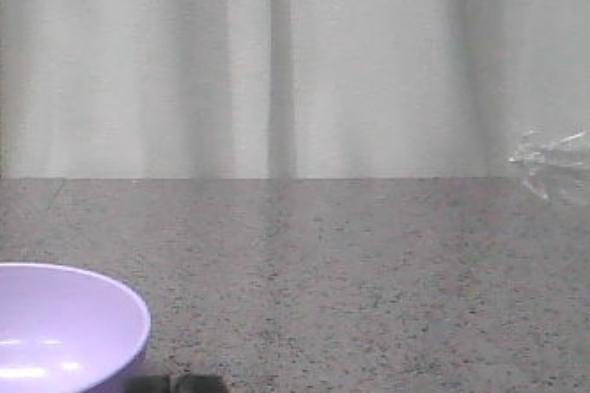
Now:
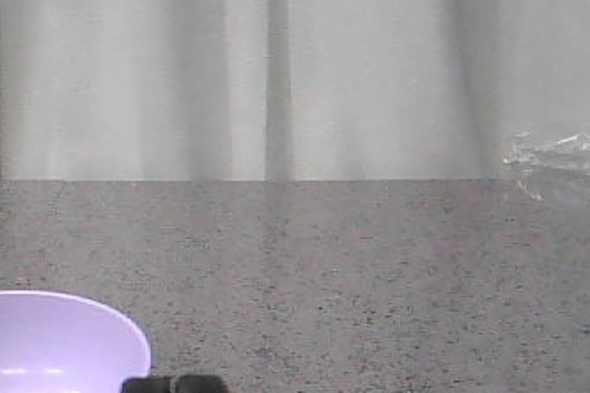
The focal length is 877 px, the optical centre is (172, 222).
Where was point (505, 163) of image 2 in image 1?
[511, 162]
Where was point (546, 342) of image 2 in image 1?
[557, 325]
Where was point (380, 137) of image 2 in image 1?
[383, 135]
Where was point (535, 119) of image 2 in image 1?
[541, 118]
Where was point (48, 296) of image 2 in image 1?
[45, 266]
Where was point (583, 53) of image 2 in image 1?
[589, 51]
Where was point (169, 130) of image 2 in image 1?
[170, 128]
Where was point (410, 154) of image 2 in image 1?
[414, 153]
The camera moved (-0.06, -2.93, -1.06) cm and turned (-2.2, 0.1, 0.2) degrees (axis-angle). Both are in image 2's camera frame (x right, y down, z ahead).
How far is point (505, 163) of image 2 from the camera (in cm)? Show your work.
Match in image 1: (511, 162)
Lens distortion: small
Corrected for the turn = (511, 162) rotated by (2.2, -0.1, -0.2) degrees = (510, 127)
Shift in y = 127 - 163 = -36 px
Pixels from centre = 127 - 222 = -95 px
Depth = (focal length * move down - pixels from centre * move ahead) / shift = (877 * (-2.93) - (-95) * (-1.06)) / (-36) = (-2569.61 - 100.7) / (-36) = -2670.31 / (-36) = 74.2 cm
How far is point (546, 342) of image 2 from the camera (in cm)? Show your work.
Match in image 1: (557, 325)
Lens distortion: small
Corrected for the turn = (557, 325) rotated by (2.2, -0.1, -0.2) degrees = (554, 290)
Shift in y = 290 - 342 = -52 px
Pixels from centre = 290 - 222 = 68 px
Depth = (focal length * move down - pixels from centre * move ahead) / shift = (877 * (-2.93) - 68 * (-1.06)) / (-52) = (-2569.61 - (-72.08)) / (-52) = -2497.53 / (-52) = 48.0 cm
